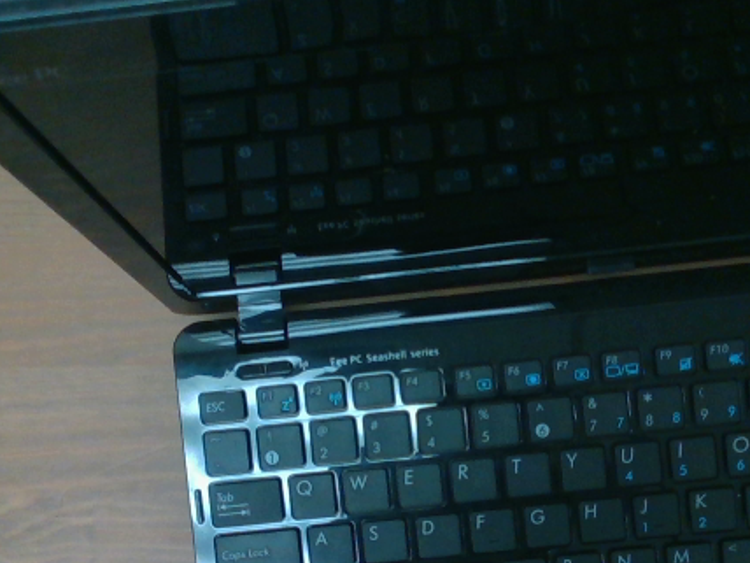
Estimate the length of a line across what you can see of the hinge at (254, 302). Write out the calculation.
Physical size ≈ 1.5 cm
Edges: (236, 304), (282, 299)
Size in the image = √((282 − 236)² + (304 − 299)²) = 46 px
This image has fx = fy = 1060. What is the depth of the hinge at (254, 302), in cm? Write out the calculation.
Depth = focal length × physical size ÷ size in the image = 1060 × 1.5 ÷ 46 = 34.6 cm
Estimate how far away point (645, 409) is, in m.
0.34
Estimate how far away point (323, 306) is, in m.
0.35
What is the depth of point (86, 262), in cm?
38.0
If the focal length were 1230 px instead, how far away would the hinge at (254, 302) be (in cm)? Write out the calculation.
Depth = focal length × physical size ÷ size in the image = 1230 × 1.5 ÷ 46 = 40.1 cm
